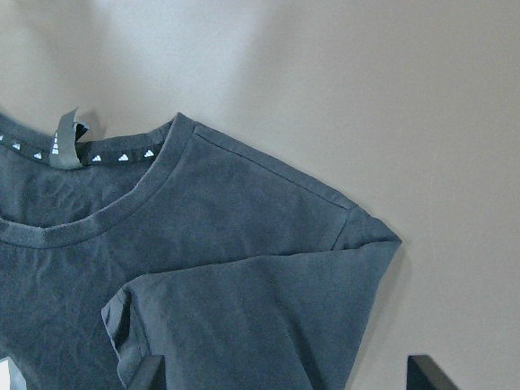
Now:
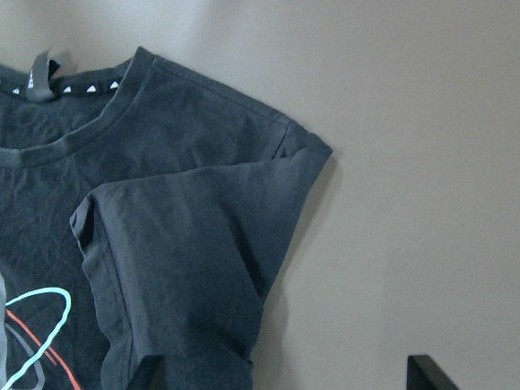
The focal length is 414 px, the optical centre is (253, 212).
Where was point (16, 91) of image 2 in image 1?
[38, 155]
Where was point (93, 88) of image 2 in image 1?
[126, 156]
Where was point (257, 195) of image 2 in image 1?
[320, 295]
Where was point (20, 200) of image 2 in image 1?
[43, 285]
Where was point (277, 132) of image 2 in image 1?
[337, 217]
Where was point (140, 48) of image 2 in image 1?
[180, 115]
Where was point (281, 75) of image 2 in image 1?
[336, 149]
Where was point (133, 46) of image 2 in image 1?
[169, 108]
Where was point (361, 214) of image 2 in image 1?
[438, 317]
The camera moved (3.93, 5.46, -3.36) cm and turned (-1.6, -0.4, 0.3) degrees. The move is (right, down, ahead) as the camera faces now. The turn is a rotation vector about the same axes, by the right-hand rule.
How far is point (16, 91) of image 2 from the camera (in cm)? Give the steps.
In image 1: (38, 155)
Lens distortion: small
Corrected for the turn = (38, 155) rotated by (1.6, 0.4, -0.3) degrees = (40, 145)
Parallax in y = 145 - 91 = 54 px
Pixels from centre = 145 - 212 = -67 px
Depth = (focal length * move down - pixels from centre * move ahead) / parallax = (414 * 5.46 - (-67) * (-3.36)) / 54 = (2260.44 - 225.12) / 54 = 2035.32 / 54 = 37.7 cm
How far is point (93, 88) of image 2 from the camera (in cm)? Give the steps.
In image 1: (126, 156)
Lens distortion: small
Corrected for the turn = (126, 156) rotated by (1.6, 0.4, -0.3) degrees = (128, 145)
Parallax in y = 145 - 88 = 57 px
Pixels from centre = 145 - 212 = -67 px
Depth = (focal length * move down - pixels from centre * move ahead) / parallax = (414 * 5.46 - (-67) * (-3.36)) / 57 = (2260.44 - 225.12) / 57 = 2035.32 / 57 = 35.7 cm
